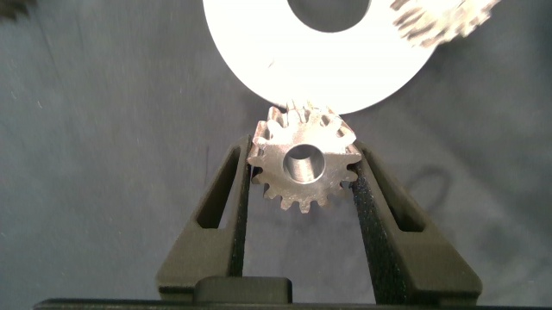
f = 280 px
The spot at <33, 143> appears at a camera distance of 17.4 centimetres.
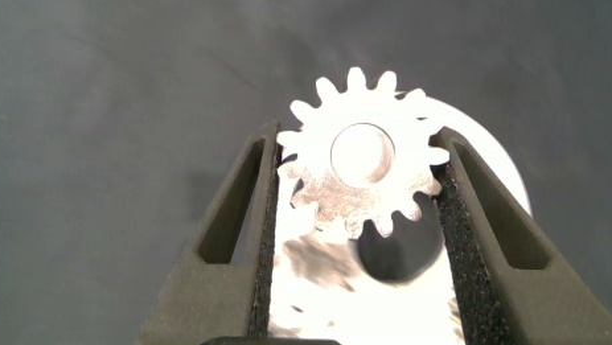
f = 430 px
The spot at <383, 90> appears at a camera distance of 10.5 centimetres.
